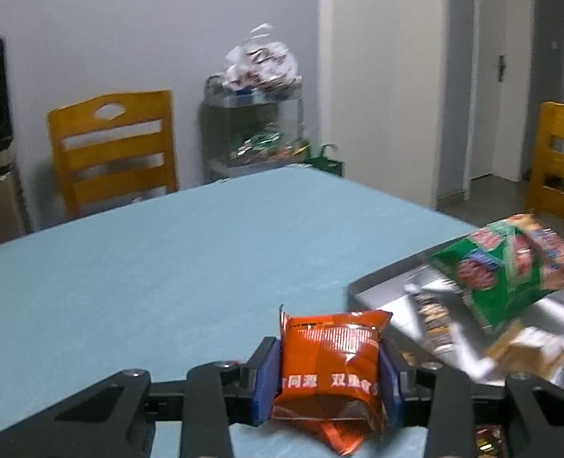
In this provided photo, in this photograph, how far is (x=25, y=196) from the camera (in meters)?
1.263

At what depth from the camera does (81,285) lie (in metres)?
0.443

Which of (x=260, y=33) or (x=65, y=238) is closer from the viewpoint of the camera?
(x=65, y=238)

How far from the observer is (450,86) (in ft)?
7.673

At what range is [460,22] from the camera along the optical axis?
219.8cm

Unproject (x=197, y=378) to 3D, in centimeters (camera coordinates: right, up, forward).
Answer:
(-2.3, -3.8, 10.4)

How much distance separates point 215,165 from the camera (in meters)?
1.584

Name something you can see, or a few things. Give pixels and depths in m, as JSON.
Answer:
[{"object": "orange snack packet", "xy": [331, 372], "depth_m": 0.138}, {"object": "grey tray", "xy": [375, 283], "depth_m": 0.367}]

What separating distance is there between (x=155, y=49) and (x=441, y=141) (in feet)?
5.931

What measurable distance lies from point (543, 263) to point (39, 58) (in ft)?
4.795

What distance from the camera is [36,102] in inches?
46.93

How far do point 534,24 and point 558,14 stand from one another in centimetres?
56.7

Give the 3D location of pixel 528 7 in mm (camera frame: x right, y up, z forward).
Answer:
(1885, 1804, 2578)

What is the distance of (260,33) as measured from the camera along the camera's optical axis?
1367 mm

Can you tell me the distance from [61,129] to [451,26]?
2.135 meters

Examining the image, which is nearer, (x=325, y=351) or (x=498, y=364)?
(x=325, y=351)

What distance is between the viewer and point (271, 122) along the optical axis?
162.7cm
